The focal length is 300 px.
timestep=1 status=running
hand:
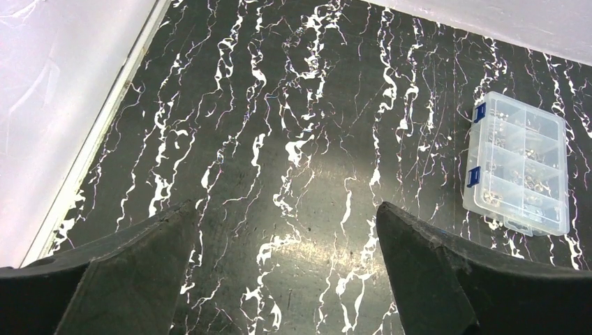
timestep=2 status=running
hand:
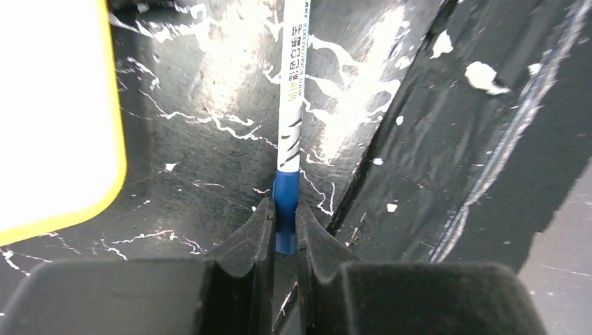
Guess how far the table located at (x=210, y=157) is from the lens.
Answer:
17.1 centimetres
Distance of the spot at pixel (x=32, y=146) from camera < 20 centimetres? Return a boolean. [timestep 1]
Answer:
False
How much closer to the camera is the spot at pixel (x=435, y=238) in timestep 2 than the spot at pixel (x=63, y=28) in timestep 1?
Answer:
16.9 centimetres
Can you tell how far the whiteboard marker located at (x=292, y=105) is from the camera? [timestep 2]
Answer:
12.7 centimetres
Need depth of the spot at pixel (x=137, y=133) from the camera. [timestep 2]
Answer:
16.7 centimetres
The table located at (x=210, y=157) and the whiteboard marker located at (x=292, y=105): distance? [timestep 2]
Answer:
6.7 centimetres
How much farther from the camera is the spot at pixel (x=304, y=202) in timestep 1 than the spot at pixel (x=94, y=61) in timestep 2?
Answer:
28.3 centimetres
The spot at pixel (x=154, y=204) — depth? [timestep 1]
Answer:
38.3 centimetres
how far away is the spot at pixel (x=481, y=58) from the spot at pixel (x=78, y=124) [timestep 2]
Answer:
20.9 centimetres
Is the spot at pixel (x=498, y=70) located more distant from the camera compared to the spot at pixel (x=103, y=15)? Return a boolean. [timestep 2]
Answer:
True
